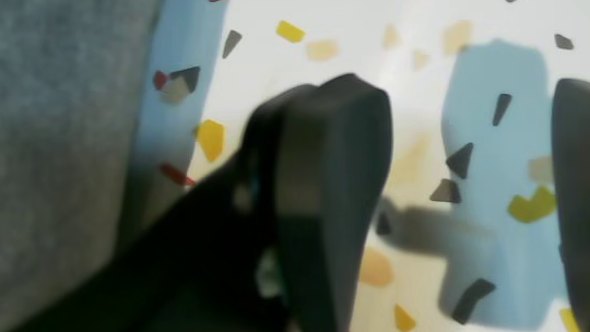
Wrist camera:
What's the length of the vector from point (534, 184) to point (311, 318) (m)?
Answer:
0.086 metres
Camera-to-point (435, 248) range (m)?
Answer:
0.165 metres
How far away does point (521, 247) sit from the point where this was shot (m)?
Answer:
0.152 metres
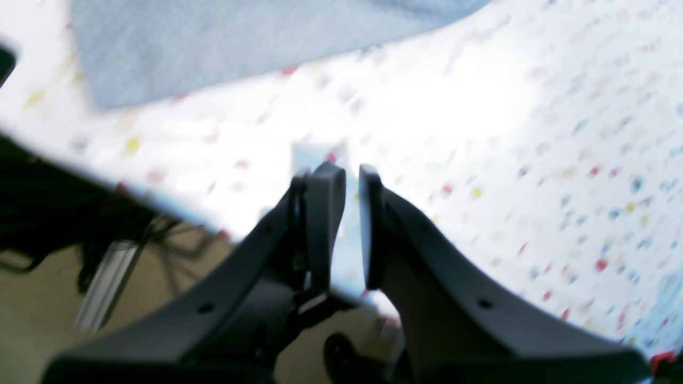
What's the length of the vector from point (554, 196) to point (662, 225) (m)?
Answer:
0.140 metres
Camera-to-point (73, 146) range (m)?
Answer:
0.162 metres
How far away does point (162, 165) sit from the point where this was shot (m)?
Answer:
0.173 metres
